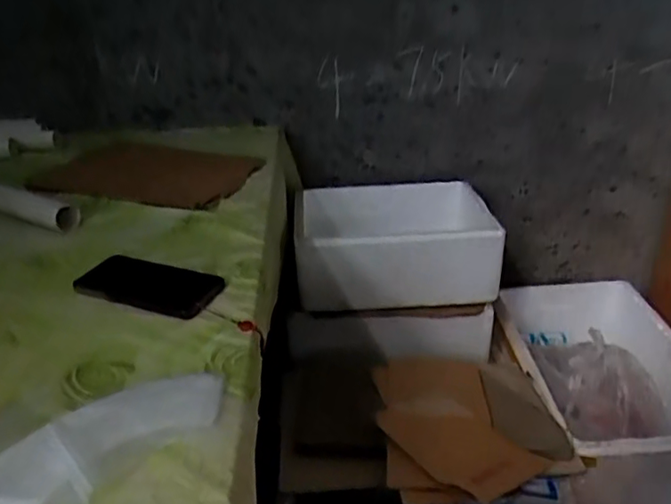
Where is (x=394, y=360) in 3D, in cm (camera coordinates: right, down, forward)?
(10.8, 19.7, 107.8)

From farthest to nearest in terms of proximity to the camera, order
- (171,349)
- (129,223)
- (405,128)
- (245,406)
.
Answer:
(405,128) → (129,223) → (171,349) → (245,406)

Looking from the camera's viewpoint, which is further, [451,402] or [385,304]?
[385,304]

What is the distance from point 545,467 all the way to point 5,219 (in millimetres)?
808

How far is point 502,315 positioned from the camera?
1.367m

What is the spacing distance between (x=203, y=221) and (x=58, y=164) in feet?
1.214

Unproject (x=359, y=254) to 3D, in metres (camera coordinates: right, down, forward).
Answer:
(0.043, 0.004, 1.035)

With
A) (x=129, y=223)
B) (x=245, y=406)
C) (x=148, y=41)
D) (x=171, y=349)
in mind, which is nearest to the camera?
(x=245, y=406)

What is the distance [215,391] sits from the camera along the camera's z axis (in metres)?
0.523

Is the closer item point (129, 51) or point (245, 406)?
point (245, 406)

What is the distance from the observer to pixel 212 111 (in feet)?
3.695

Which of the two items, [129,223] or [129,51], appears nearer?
[129,223]

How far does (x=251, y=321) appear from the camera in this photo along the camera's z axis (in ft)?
2.034

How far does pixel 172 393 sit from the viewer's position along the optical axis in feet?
1.691

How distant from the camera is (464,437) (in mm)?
875

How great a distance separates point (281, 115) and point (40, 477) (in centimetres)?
82.5

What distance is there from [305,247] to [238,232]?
0.254 metres

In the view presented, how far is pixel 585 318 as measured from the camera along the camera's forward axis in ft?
4.803

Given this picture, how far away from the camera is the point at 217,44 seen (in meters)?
1.025

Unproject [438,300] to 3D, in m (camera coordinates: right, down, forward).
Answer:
(0.193, 0.091, 1.110)

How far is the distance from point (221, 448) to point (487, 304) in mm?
770

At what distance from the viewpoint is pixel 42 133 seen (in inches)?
41.77

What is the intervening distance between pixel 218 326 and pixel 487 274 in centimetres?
64.2
